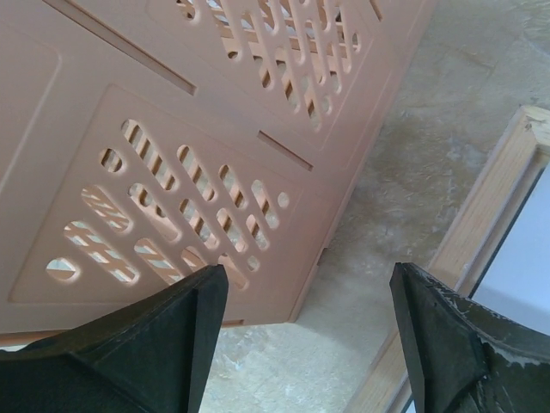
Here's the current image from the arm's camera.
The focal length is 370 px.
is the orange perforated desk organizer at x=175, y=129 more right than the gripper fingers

no

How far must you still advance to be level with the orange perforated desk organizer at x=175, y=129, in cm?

It's 1.5 centimetres.

